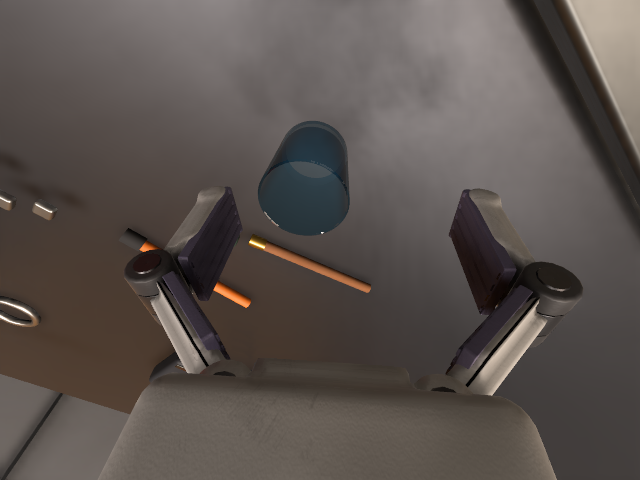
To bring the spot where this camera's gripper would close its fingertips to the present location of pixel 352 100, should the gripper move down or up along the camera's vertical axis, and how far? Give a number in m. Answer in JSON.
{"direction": "up", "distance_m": 0.080}

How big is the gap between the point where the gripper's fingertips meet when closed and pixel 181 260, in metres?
0.069

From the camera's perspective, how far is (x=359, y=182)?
245mm

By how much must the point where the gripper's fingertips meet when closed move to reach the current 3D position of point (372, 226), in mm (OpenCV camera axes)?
(37, 1, 139)

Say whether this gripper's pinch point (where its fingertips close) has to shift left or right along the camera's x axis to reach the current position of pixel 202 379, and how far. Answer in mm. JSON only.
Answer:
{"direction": "left", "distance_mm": 32}

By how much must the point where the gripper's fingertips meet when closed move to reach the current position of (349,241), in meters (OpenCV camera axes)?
(0.018, 0.015, 0.154)

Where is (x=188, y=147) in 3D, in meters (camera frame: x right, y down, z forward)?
(-0.103, -0.073, 0.238)

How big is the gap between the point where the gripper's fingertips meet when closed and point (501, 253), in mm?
64

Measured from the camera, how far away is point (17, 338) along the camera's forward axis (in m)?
0.504

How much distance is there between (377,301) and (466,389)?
0.288 meters

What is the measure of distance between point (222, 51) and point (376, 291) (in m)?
0.260

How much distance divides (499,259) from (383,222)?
0.178 m

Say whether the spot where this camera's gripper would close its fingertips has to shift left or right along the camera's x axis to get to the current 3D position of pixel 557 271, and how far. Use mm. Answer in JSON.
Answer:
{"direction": "right", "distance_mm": 58}

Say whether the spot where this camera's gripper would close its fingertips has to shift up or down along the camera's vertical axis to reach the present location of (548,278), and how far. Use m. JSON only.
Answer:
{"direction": "down", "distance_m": 0.024}

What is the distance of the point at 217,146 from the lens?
0.235 meters

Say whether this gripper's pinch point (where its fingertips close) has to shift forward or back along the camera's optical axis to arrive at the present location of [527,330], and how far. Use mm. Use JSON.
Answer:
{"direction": "back", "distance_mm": 53}

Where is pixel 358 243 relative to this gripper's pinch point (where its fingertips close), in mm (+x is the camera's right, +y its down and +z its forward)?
(27, 17, 155)

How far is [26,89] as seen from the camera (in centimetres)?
21.8

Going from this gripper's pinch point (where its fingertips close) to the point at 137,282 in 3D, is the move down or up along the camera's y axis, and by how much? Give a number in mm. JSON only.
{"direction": "down", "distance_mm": 26}

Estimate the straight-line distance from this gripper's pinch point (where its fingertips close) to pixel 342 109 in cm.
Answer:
10.5
